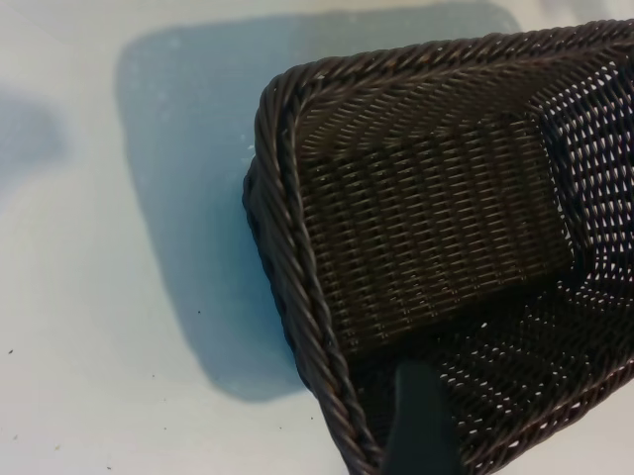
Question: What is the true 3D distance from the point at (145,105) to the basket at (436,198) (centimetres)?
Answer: Approximately 12.1 centimetres

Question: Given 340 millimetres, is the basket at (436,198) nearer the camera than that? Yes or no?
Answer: Yes

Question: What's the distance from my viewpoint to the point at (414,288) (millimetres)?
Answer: Approximately 214 millimetres

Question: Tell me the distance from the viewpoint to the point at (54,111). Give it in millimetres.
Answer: Approximately 166 millimetres

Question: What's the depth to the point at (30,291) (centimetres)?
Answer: Approximately 16.0 centimetres

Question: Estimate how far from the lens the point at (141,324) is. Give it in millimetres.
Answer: Approximately 175 millimetres

